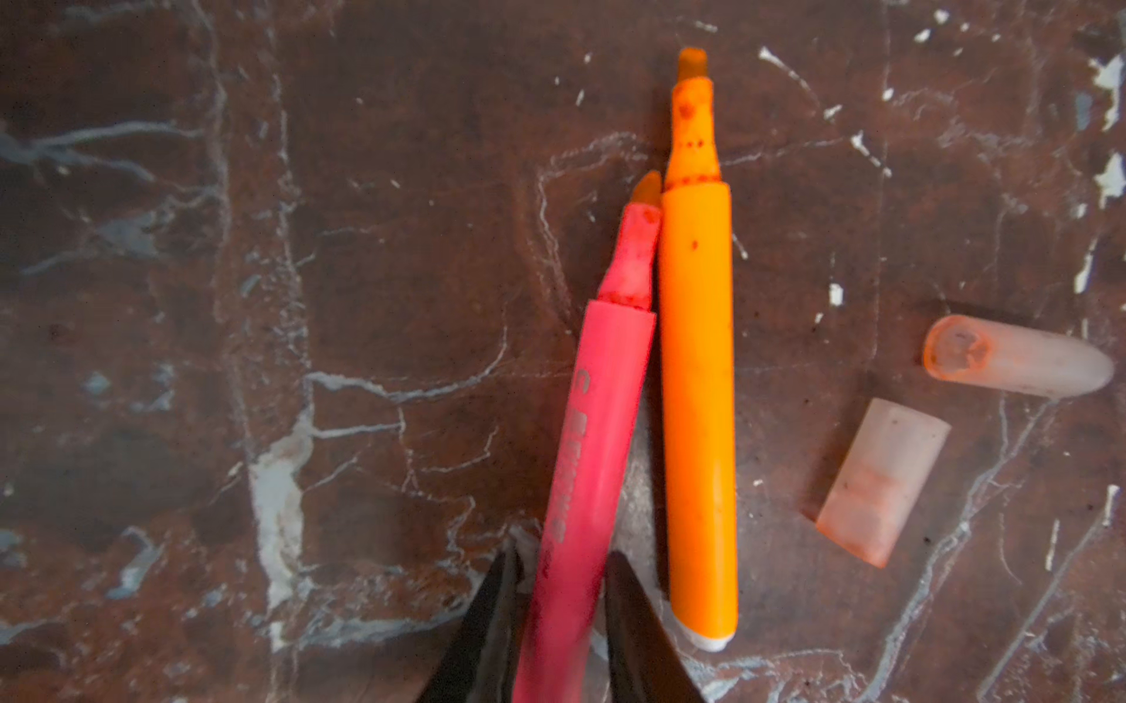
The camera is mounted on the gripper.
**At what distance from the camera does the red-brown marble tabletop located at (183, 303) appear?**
0.081m.

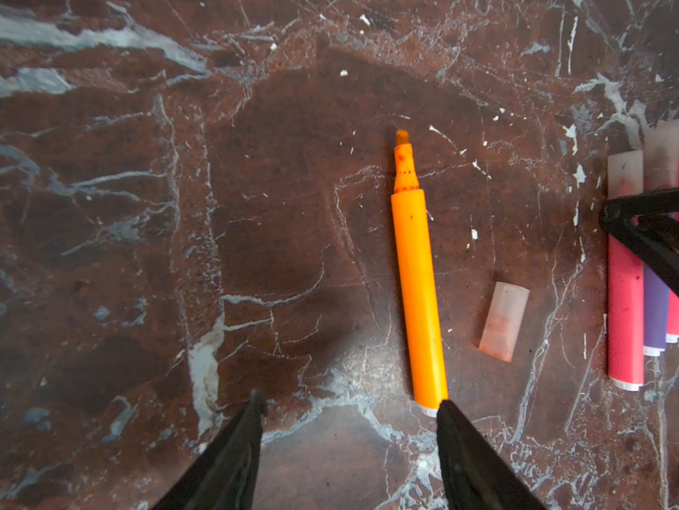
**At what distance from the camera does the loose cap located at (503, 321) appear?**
0.144m.

